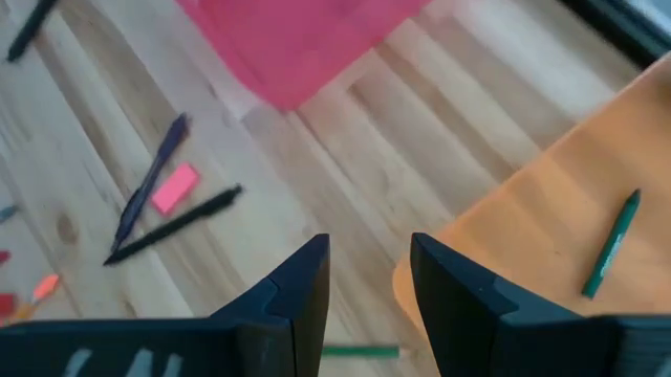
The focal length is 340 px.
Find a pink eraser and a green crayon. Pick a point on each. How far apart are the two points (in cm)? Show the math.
Pink eraser: pixel (174, 189), depth ≈ 30.9 cm
Green crayon: pixel (610, 244), depth ≈ 24.5 cm
Difference across the image ≈ 34.9 cm
Depth difference = 30.9 - 24.5 = 6.4 cm
Straight-line distance = √(difference across the image² + depth difference²) = √(34.9² + 6.4²) = 35.5 cm
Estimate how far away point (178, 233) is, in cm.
30.3
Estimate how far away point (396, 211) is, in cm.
27.8
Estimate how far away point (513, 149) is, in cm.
27.2
